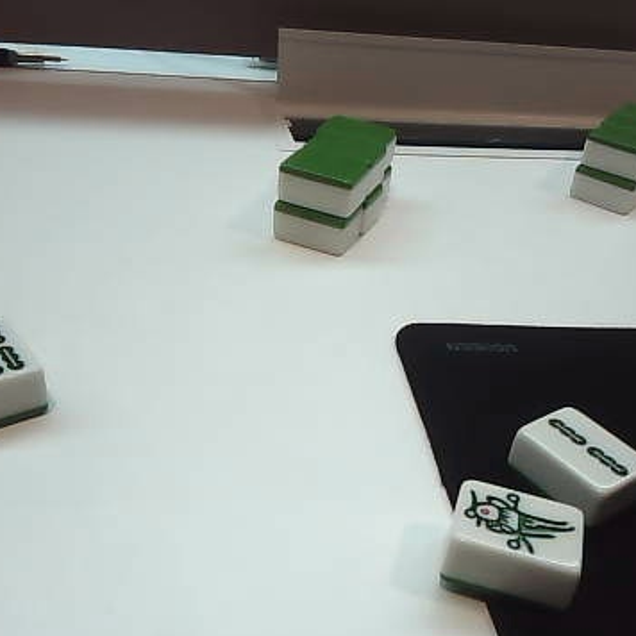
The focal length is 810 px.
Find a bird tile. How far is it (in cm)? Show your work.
Pixel: (513, 543)
Opposite edges: (450, 532), (582, 561)
Apparent span = sqrt((582 - 450)**2 + (561 - 532)**2) = 135 px
Real span ~ 4.3 cm
Distance from the camera = focal length * real span / apparent span = 810 * 4.3 / 135 = 25.8 cm
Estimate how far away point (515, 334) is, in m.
0.417
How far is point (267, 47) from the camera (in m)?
0.678
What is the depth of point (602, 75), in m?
0.716
